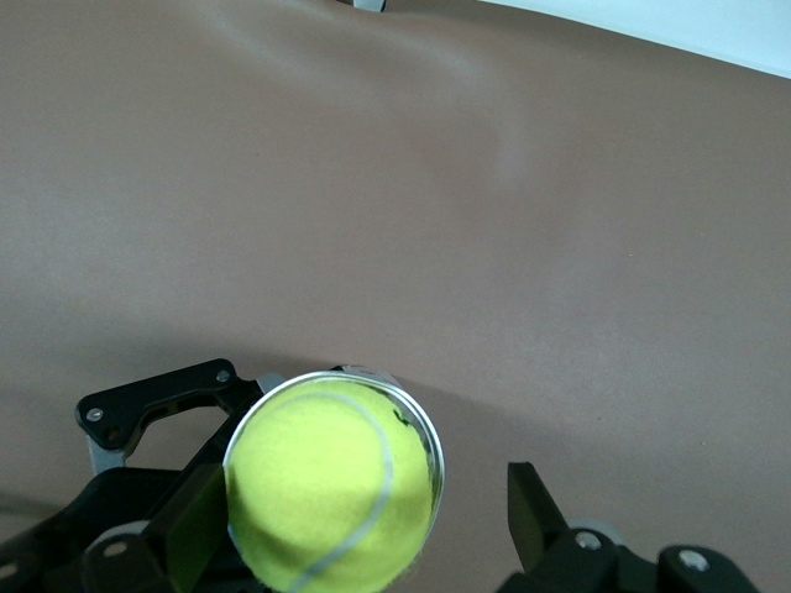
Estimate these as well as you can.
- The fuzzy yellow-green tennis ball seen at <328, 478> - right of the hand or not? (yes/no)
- no
